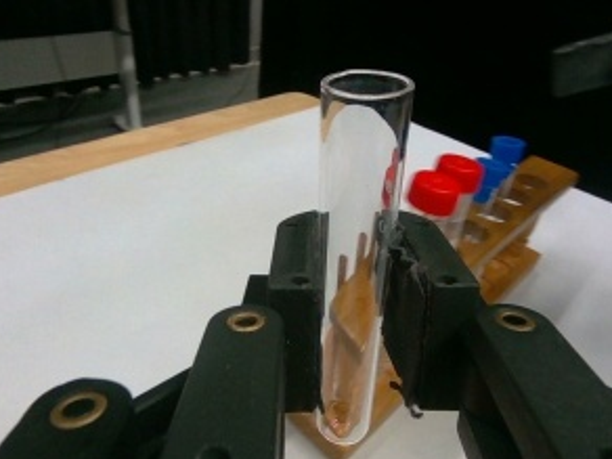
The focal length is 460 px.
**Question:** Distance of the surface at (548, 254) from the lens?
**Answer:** It's roughly 15.1 in from the lens.

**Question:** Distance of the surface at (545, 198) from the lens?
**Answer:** It's roughly 11.2 in from the lens.

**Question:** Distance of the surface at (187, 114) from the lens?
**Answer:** It's roughly 81.8 in from the lens.

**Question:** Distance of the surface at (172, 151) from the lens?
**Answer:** It's roughly 18.2 in from the lens.

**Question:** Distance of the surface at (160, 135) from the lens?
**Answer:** It's roughly 21.1 in from the lens.

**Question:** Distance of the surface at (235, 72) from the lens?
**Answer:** It's roughly 103.3 in from the lens.

